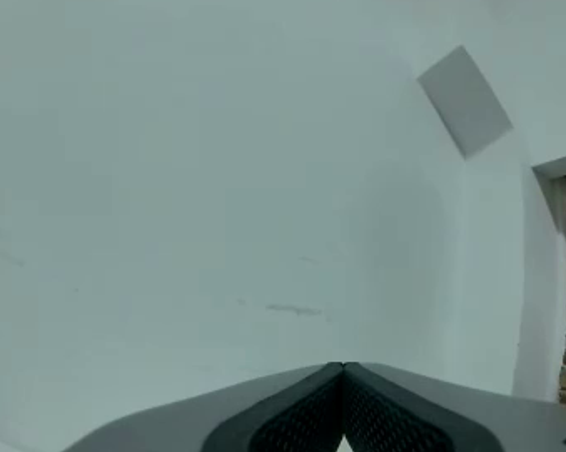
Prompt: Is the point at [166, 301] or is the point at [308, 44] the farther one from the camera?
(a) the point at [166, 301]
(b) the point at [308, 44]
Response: (b) the point at [308, 44]

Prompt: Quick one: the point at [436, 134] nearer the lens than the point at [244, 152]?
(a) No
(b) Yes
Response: (a) No

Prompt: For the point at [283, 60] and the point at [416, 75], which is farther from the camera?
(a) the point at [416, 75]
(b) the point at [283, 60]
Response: (a) the point at [416, 75]

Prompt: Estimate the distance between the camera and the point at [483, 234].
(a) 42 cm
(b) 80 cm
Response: (a) 42 cm

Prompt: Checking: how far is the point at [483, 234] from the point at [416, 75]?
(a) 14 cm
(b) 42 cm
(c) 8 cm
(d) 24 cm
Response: (b) 42 cm

